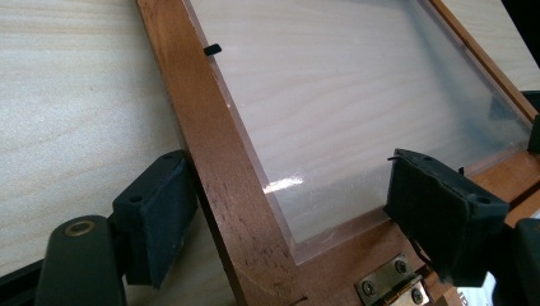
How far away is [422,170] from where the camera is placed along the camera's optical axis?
0.07 metres

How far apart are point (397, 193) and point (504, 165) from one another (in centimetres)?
11.3

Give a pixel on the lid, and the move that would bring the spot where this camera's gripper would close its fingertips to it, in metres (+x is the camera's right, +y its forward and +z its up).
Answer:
(355,96), offset (0.047, 0.070, 0.044)

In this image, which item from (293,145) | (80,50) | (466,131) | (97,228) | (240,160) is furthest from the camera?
(466,131)

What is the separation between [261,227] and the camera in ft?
0.25

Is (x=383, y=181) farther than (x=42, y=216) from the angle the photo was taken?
Yes

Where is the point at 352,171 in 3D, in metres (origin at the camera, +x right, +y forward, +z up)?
(0.048, 0.159, -0.011)

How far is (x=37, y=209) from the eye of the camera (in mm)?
89

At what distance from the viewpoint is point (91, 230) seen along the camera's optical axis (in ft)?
0.20

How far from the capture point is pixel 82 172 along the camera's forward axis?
98 millimetres

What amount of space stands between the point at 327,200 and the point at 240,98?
0.227ft

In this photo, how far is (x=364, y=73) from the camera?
19.6 cm

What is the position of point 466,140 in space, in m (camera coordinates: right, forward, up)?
(0.166, 0.229, 0.010)

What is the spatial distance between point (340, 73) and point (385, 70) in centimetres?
5.0

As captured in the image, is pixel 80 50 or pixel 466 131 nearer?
pixel 80 50

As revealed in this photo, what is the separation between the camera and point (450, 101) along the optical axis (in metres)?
0.24

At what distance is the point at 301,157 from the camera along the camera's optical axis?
0.14 metres

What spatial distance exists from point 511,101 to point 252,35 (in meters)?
0.20
